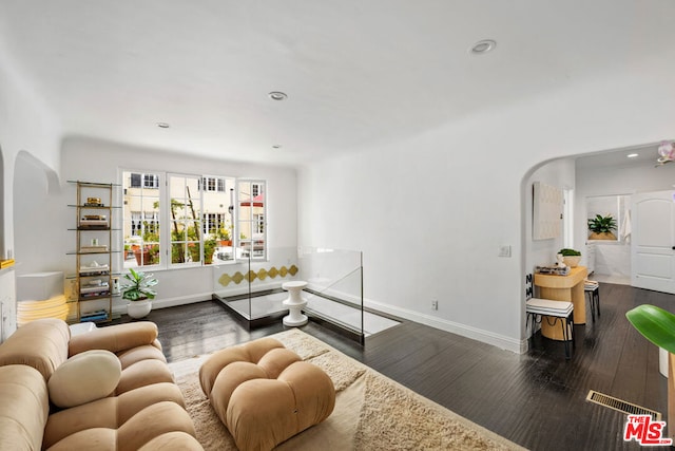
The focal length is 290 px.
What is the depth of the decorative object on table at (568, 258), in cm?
415.2
